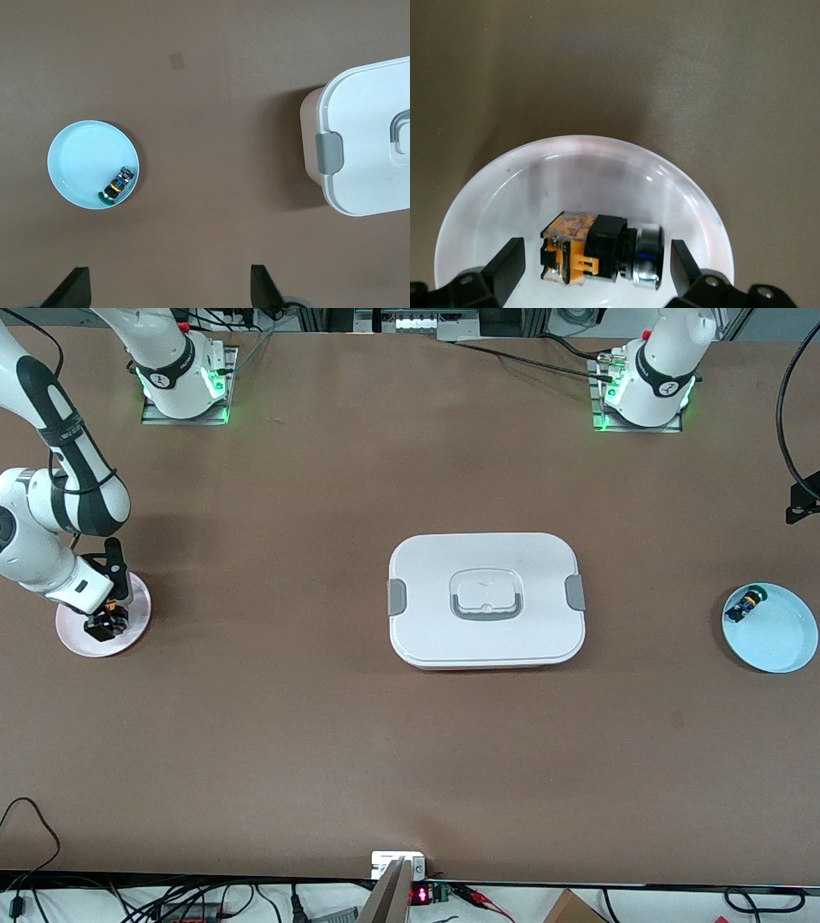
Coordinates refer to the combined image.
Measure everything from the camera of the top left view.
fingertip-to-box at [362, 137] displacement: right 275 millimeters, then up 87 millimeters, then forward 257 millimeters
